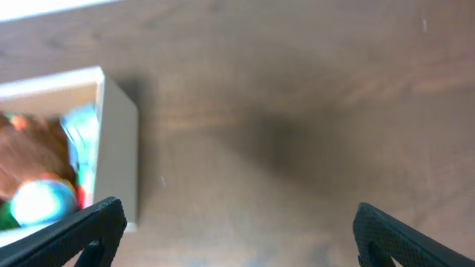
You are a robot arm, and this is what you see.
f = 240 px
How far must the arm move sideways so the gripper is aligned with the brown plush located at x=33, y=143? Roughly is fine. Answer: Left by 26 cm.
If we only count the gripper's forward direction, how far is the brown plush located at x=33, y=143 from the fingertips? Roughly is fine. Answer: 20 cm.
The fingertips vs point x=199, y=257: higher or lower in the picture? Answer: Higher.
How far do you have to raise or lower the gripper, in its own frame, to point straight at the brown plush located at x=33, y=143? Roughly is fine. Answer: Down by 7 cm.
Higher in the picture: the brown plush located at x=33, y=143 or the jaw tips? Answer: The brown plush located at x=33, y=143.
